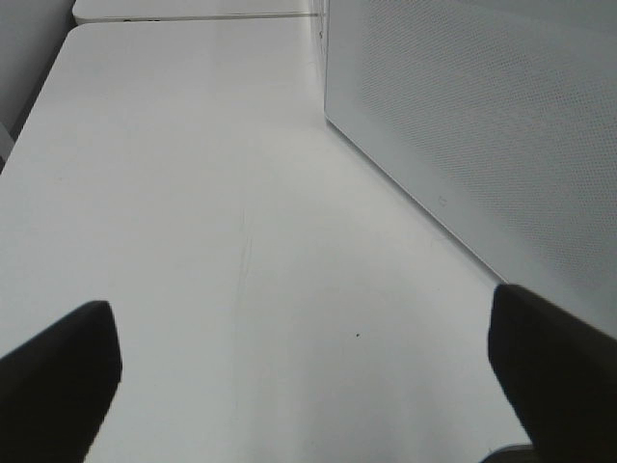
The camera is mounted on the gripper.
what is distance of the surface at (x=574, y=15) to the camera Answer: 25.2 cm
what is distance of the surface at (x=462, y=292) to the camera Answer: 39.6 cm
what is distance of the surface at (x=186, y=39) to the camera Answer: 63.9 cm
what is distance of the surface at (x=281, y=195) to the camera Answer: 46.5 cm
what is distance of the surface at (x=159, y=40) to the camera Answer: 63.6 cm
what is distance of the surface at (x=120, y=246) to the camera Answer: 42.8 cm
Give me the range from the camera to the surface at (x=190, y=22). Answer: 66.5 cm
